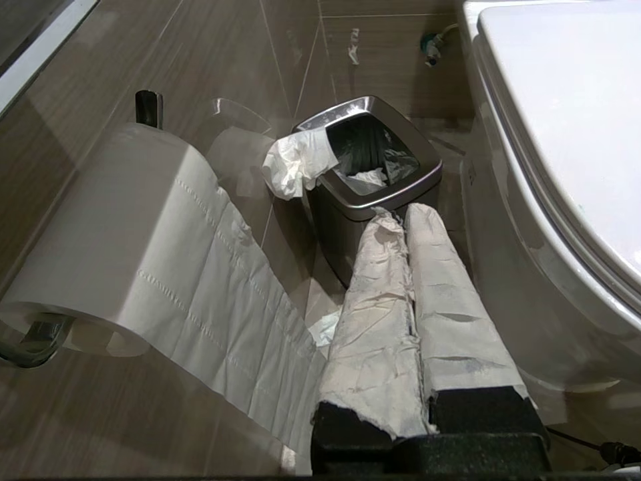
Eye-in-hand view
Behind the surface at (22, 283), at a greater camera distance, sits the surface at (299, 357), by 223 mm.
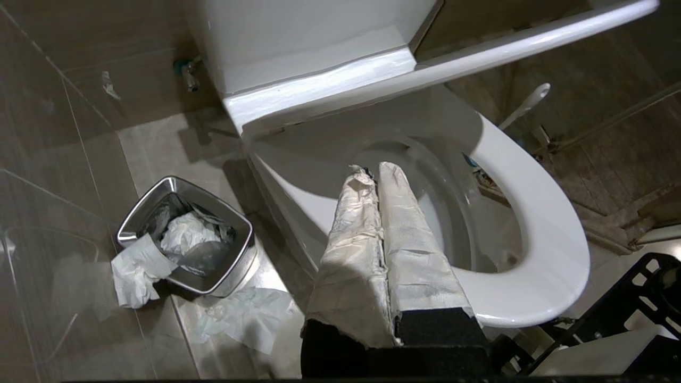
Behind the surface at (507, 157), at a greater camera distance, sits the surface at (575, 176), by 715 mm.
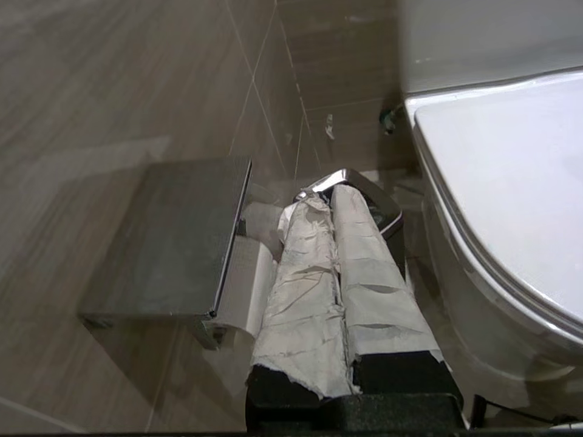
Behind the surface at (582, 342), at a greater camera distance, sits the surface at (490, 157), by 180 mm.
